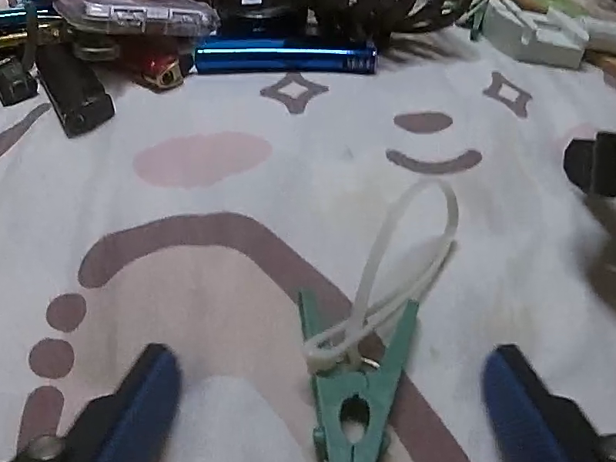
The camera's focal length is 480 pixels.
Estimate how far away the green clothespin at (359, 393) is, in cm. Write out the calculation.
Real size ≈ 1.9 cm
Edge pixels: (312, 382), (393, 401)
Size in the image = √((393 - 312)² + (401 - 382)²) = 83 px
Distance from the camera = focal length · real size / size in the image = 480 · 1.9 / 83 = 11.0 cm
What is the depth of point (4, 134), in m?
0.168
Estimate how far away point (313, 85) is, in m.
0.196
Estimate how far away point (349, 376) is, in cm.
10.5
